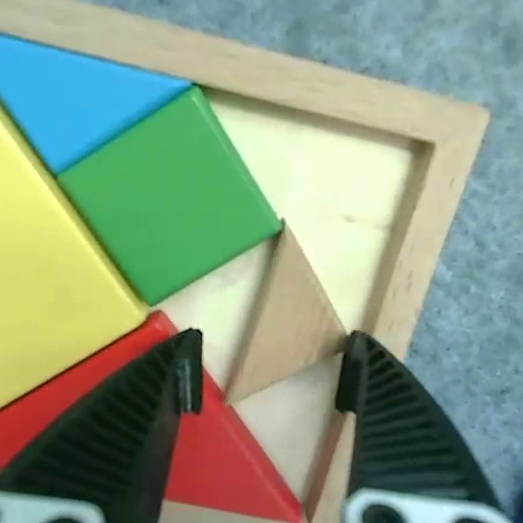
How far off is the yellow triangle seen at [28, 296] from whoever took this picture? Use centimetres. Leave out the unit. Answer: 13.6
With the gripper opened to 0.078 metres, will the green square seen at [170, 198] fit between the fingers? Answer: Yes
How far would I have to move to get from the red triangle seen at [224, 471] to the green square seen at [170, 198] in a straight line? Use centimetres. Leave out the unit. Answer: 7.9
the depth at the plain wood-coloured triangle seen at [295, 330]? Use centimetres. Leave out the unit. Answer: 13.9
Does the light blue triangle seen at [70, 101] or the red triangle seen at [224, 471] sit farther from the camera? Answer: red triangle
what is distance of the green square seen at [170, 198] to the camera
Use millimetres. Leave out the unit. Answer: 128
